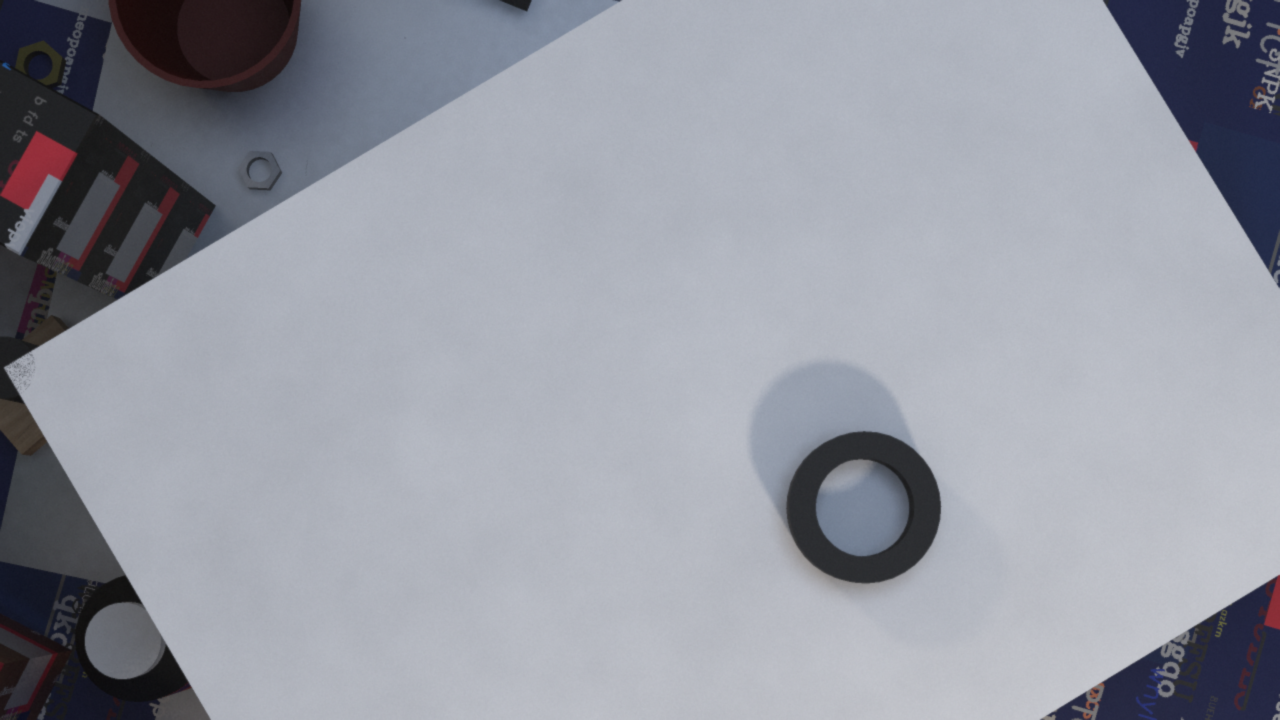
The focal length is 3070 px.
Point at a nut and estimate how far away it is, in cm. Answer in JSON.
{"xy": [248, 163], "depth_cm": 134.1}
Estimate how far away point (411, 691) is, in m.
1.014
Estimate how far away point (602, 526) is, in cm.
101.7
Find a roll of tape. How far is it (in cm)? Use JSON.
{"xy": [913, 484], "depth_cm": 99.9}
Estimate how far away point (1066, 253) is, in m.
1.022
